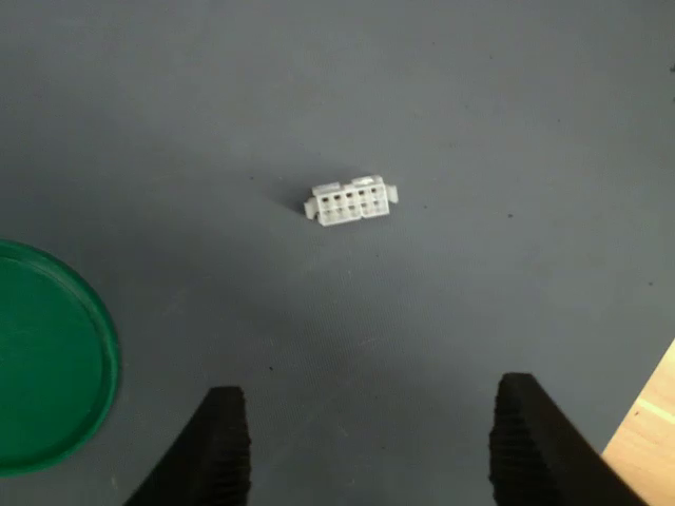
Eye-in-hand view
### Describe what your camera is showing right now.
Your two black gripper fingers reach in from the bottom over a dark grey surface holding a small white multi-hole connector, with part of a round green lid-like object on the left and a patch of light wood at the lower right.

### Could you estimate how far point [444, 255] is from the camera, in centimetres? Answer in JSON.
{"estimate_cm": 23.2}

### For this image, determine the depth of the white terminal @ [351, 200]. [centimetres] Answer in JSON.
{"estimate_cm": 20.6}

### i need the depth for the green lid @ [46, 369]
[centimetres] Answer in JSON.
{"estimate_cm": 22.7}

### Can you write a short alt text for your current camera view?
A small white plastic connector on a dark grey surface, with a round green object at the left and black gripper fingers at the bottom.

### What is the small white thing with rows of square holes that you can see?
A plastic electrical connector housing

